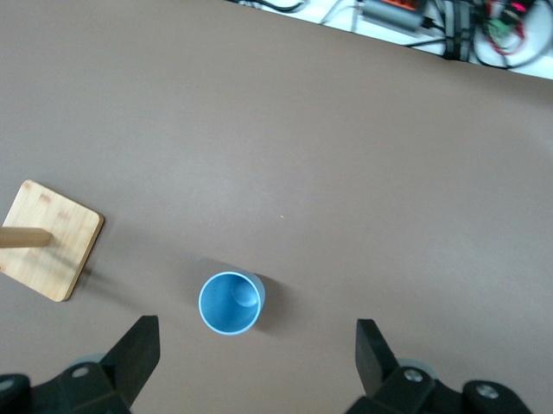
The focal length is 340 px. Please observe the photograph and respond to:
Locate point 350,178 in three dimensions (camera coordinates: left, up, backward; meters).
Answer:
(-0.109, 0.050, -0.513)

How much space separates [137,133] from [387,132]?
0.407 meters

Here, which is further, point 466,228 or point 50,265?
point 50,265

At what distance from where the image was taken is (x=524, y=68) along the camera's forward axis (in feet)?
1.627

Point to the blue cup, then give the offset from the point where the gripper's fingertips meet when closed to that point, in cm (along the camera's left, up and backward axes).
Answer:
(230, 303), offset (6.3, -7.7, -33.8)

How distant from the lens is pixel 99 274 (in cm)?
54.8

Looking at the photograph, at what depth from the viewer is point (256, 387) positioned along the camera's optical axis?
0.504m

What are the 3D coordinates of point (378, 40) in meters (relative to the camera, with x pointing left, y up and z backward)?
(-0.157, 0.269, -0.525)

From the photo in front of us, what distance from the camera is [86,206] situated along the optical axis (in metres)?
0.561

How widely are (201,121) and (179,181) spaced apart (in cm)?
10.6

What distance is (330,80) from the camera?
1.736 ft

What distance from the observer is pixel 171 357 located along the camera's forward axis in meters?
0.523

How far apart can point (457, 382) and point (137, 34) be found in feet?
2.465

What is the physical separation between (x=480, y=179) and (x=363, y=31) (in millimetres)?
293

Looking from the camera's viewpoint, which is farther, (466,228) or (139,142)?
(139,142)

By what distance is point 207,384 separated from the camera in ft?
1.682

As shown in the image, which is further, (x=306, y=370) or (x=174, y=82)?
(x=174, y=82)

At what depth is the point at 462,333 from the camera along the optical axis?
47.7 cm
